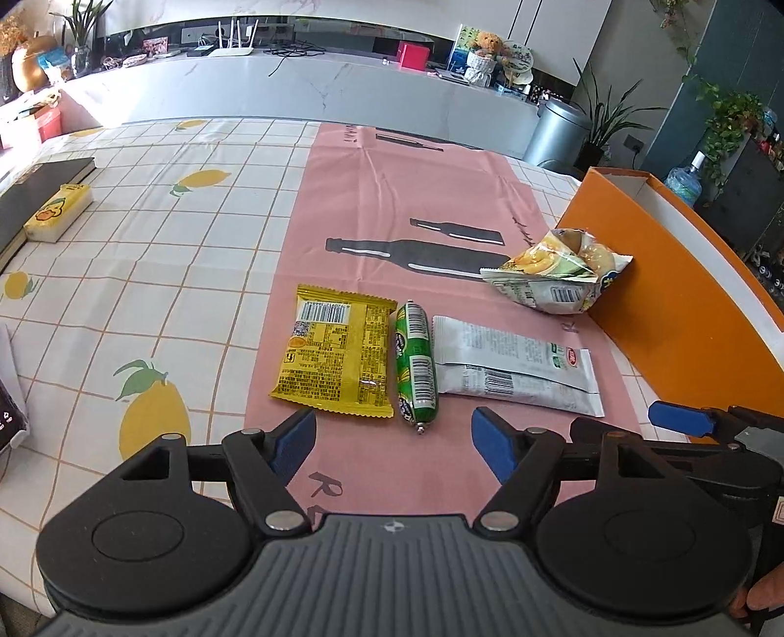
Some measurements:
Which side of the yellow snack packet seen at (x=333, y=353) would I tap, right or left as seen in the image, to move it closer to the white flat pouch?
left
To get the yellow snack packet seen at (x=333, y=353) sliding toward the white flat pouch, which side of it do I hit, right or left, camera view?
left
